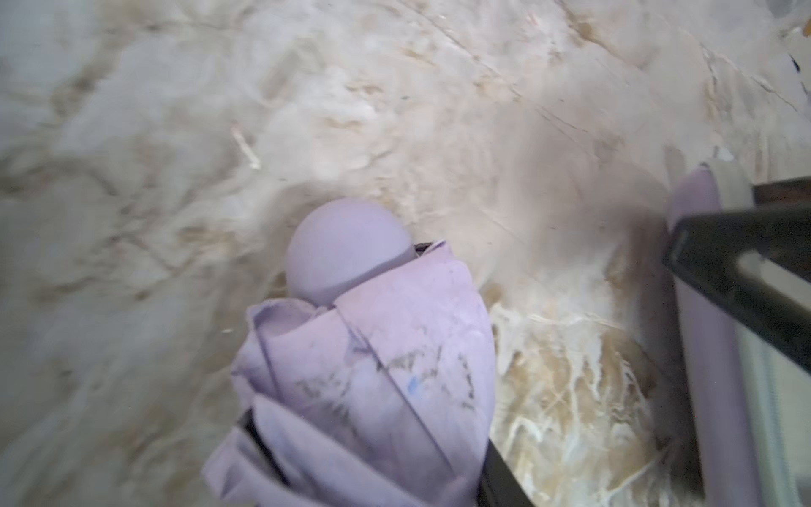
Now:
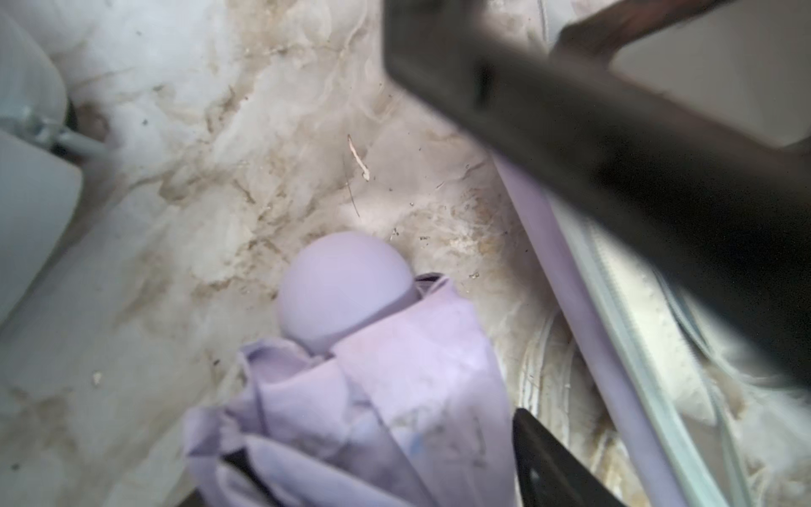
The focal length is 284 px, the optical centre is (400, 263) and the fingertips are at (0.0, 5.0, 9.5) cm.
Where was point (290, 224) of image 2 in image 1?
[161, 218]
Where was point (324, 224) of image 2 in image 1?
[203, 218]
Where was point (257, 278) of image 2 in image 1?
[120, 278]
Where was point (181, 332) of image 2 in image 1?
[20, 341]
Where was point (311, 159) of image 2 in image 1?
[187, 147]
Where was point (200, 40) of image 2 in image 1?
[49, 12]
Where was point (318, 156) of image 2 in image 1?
[196, 143]
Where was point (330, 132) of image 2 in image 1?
[211, 118]
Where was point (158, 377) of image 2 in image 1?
out of view
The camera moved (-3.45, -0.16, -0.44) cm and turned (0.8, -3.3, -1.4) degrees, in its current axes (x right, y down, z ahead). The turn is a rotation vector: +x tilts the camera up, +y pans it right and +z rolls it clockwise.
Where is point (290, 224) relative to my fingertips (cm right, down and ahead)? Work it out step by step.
In image 1: (161, 218)
Lens distortion: small
Without the rotation = (161, 218) rotated by (-0.8, 3.3, 1.4) degrees = (189, 219)
Shift in x = 189 − 290 = -101 px
Pixels from centre = 189 − 400 = -211 px
Depth = (focal length × move right − pixels from centre × move ahead) ÷ shift = (284 × (-3.45) − (-211) × (-0.44)) ÷ (-101) = (-979.8 − 92.84) ÷ (-101) = -1072.64 ÷ (-101) = 10.6 cm
Right of the camera ≈ -4.1 cm
Down from the camera ≈ -1.3 cm
From the fingertips = (right, down, depth) − fingertips = (-4.1, -1.3, 10.6) − (0.0, 5.0, 9.5) = (-4.1, -6.3, 1.1) cm
Between the fingers? no
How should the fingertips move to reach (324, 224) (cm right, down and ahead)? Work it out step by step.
In image 1: (203, 218)
Lens distortion: small
Without the rotation = (203, 218) rotated by (-0.8, 3.3, 1.4) degrees = (228, 219)
Shift in x = 228 − 324 = -96 px
Pixels from centre = 228 − 400 = -172 px
Depth = (focal length × move right − pixels from centre × move ahead) ÷ shift = (284 × (-3.45) − (-172) × (-0.44)) ÷ (-96) = (-979.8 − 75.68) ÷ (-96) = -1055.48 ÷ (-96) = 11.0 cm
Right of the camera = (x − centre x) × depth ÷ focal length = (324 − 400) × 11.0 ÷ 284 = -2.9 cm
Down from the camera = (y − centre y) × depth ÷ focal length = (224 − 263) × 11.0 ÷ 284 = -1.5 cm
From the fingertips = (right, down, depth) − fingertips = (-2.9, -1.5, 11.0) − (0.0, 5.0, 9.5) = (-2.9, -6.5, 1.5) cm
Between the fingers? no
